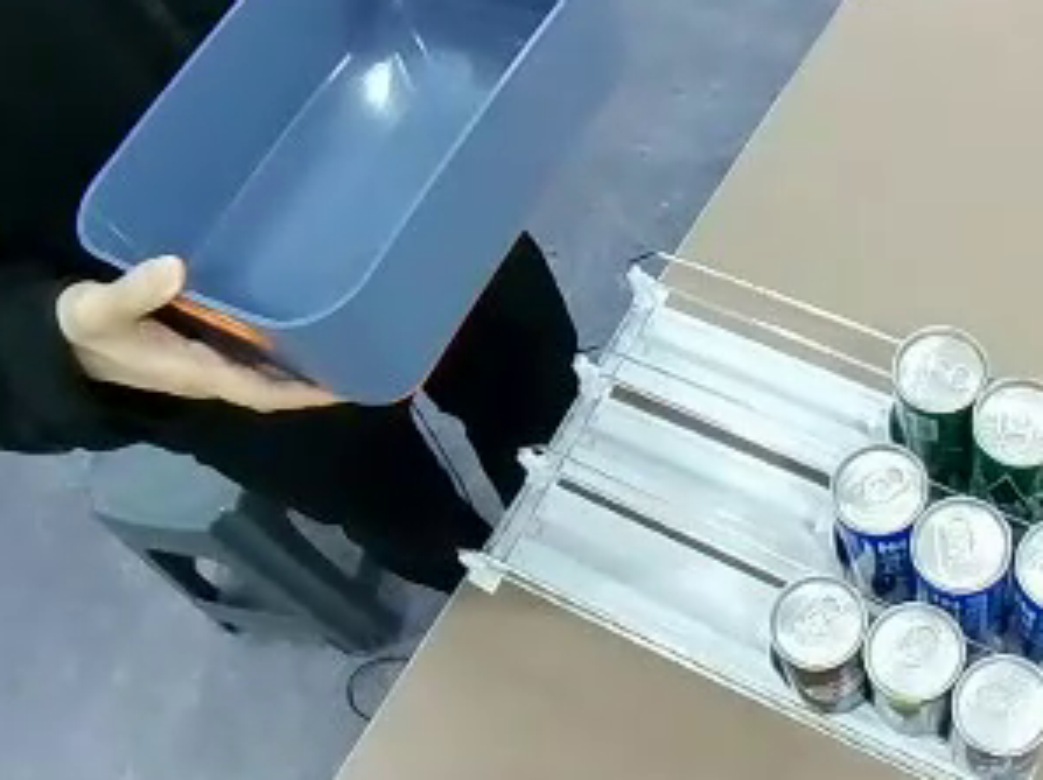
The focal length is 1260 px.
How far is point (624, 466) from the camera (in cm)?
83.4
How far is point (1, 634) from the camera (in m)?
1.995
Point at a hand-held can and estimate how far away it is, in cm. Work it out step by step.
Location: (817, 624)
Endpoints: (771, 645), (862, 645)
Apparent size = 862 − 771 = 91 px
Actual size ≈ 4.7 cm
Depth = focal length × actual size ÷ apparent size = 1260 × 4.7 ÷ 91 = 65.1 cm
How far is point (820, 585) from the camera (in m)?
0.650
